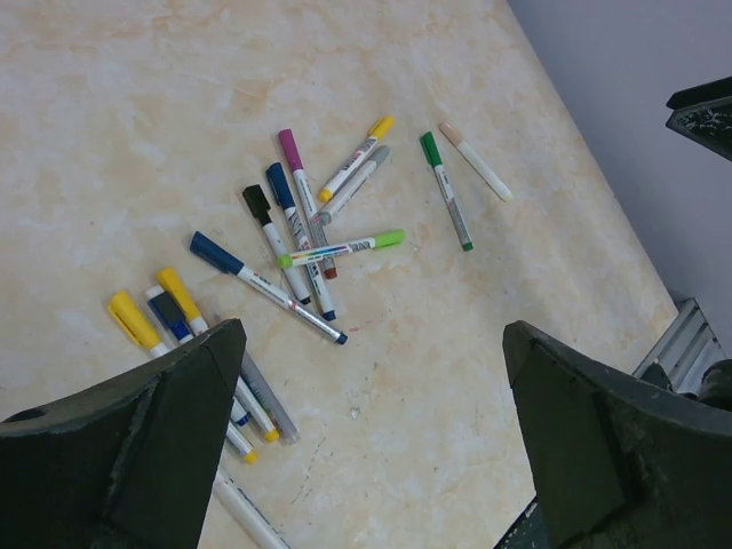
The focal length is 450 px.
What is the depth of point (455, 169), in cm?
51.8
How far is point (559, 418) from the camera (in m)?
0.104
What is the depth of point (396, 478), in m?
0.354
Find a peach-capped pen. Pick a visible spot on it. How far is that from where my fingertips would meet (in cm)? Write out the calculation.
Where the fingertips would meet: pixel (374, 332), depth ≈ 14.9 cm
Peach-capped pen: pixel (475, 160), depth ≈ 53.5 cm
Ahead = object depth − fingertip depth = 53.5 − 14.9 = 38.6 cm
Right of the fingertips ≈ 12.3 cm
Down from the fingertips ≈ -15.6 cm
Straight-line distance = √(ahead² + right² + down²) = √(38.6² + 12.3² + (-15.6)²) = 43.4 cm
